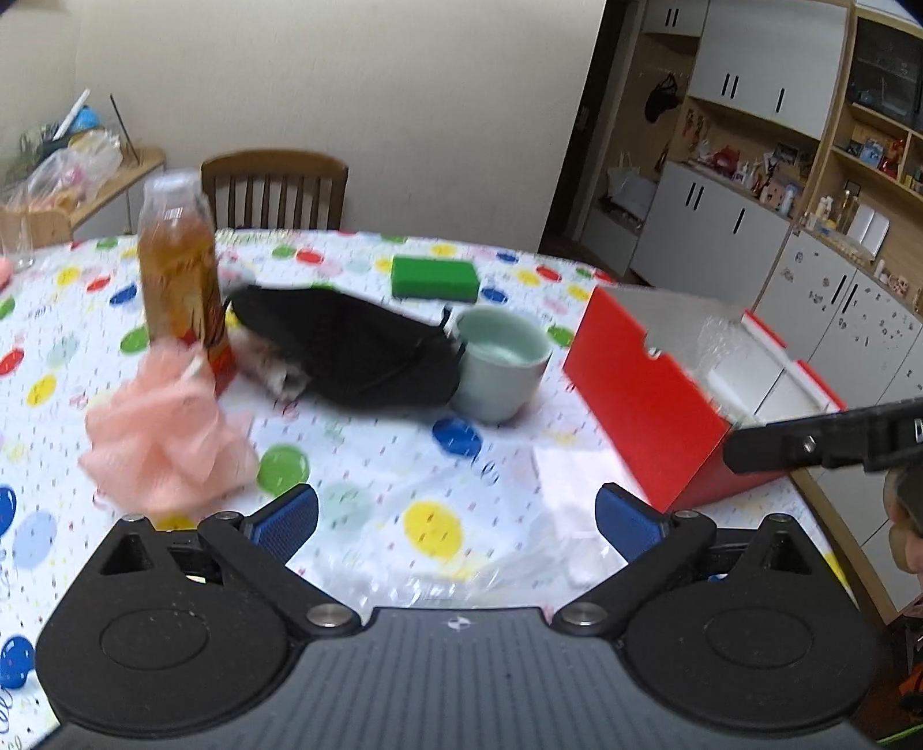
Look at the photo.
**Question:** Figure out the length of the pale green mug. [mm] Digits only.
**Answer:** 102

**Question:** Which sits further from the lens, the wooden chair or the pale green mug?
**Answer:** wooden chair

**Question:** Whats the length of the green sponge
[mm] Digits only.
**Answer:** 107

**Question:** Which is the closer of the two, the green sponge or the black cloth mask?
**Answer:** black cloth mask

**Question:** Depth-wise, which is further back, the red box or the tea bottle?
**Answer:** red box

